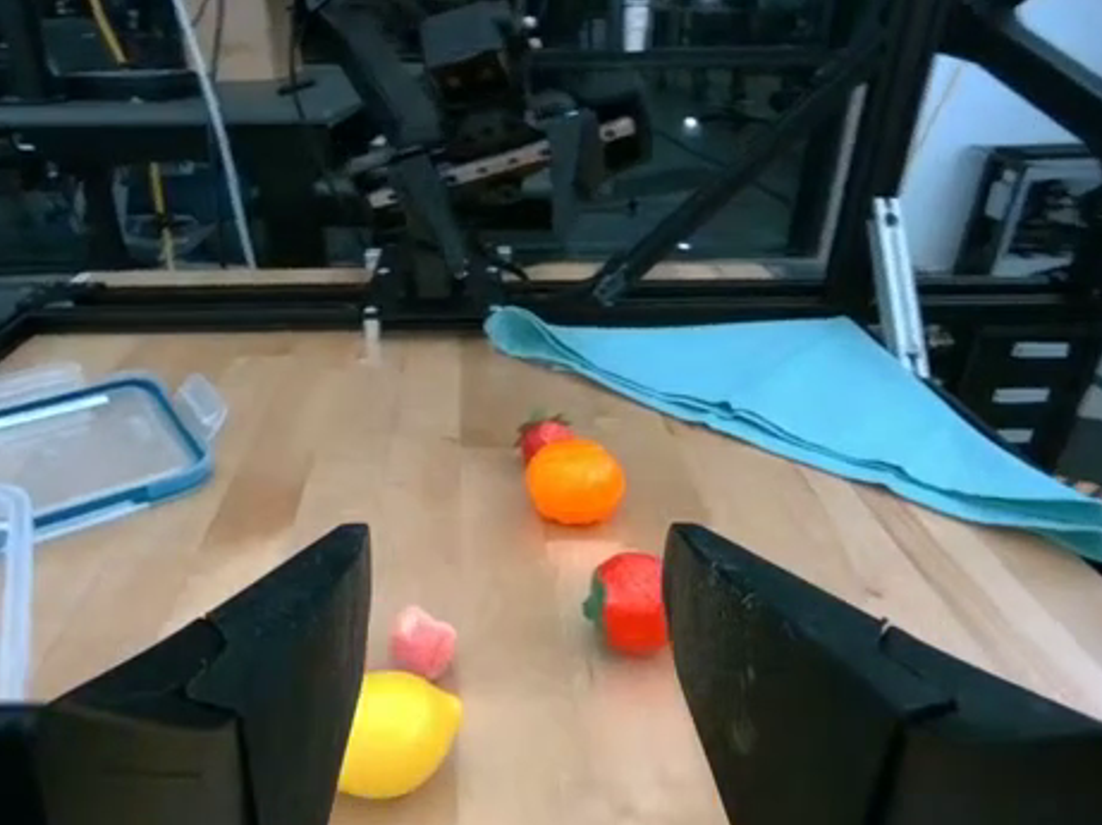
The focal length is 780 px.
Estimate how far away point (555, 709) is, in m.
0.322
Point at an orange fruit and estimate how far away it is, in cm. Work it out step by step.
Location: (574, 477)
Edge pixels: (527, 481), (625, 481)
Size in the image = 625 - 527 = 98 px
Real size ≈ 5.3 cm
Depth = focal length × real size / size in the image = 780 × 5.3 / 98 = 42.2 cm
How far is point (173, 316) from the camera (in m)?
0.693
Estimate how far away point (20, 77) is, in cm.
101.4
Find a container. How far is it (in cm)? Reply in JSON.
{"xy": [96, 445], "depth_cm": 50.4}
